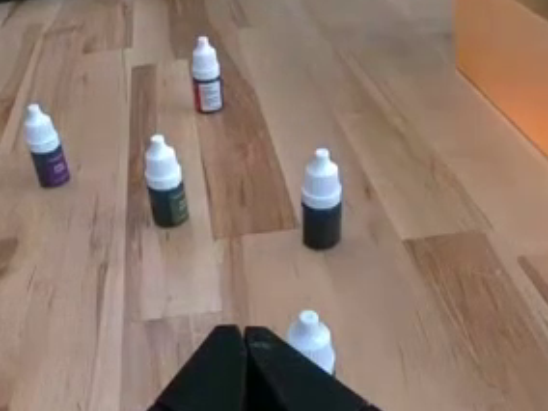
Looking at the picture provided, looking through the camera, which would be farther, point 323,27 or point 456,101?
point 323,27

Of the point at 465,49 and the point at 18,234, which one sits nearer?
the point at 18,234

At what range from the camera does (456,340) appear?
0.255m

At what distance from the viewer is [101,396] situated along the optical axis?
23.4cm

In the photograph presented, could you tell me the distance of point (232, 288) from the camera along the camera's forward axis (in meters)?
0.283

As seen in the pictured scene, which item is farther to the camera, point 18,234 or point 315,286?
point 18,234

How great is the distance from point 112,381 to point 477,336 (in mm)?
144

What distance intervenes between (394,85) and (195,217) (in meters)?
0.183

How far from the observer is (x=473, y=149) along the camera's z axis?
0.369 metres

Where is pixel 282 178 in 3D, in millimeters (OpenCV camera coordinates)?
(4, -14, 354)

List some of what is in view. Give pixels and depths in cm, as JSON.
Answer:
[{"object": "loose tiny bottles", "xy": [163, 180], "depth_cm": 30.6}]

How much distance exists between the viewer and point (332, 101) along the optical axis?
425 mm

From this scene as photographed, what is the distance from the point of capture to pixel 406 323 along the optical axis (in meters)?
0.263

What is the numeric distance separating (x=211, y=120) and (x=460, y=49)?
0.551 ft

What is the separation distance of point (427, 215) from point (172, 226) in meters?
0.126

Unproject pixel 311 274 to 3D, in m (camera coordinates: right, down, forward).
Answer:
(0.016, 0.032, 0.289)

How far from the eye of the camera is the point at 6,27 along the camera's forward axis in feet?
1.943

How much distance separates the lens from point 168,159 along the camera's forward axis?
30.5cm
